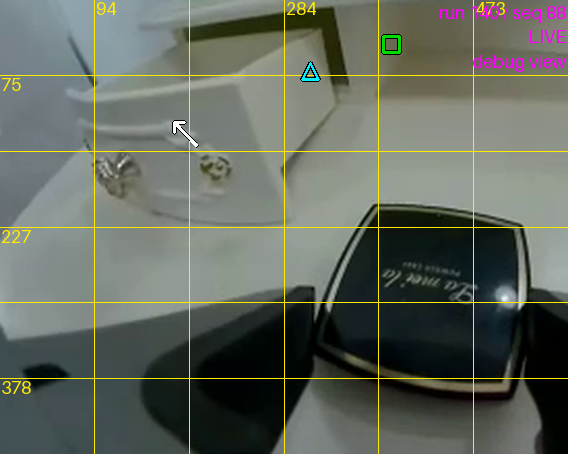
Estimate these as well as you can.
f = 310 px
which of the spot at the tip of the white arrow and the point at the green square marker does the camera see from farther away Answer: The point at the green square marker.
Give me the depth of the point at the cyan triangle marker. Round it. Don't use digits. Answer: Eighteen centimetres.
